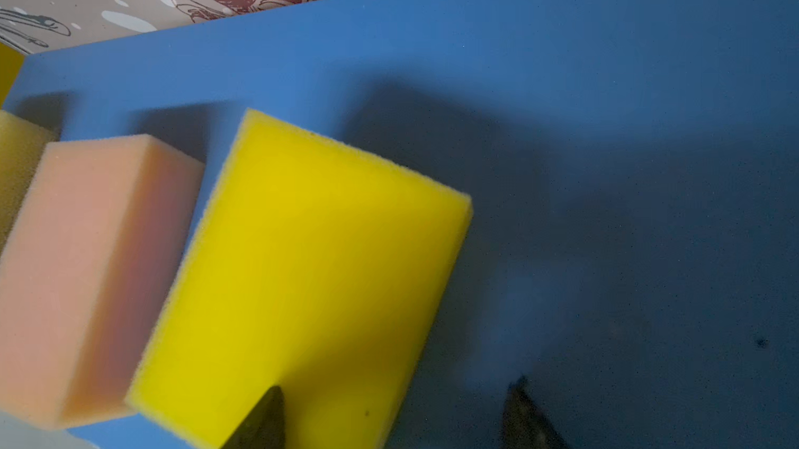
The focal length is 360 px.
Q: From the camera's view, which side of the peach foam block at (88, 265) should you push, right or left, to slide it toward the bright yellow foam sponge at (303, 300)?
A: left
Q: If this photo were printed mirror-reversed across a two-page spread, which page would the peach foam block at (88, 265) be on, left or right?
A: right
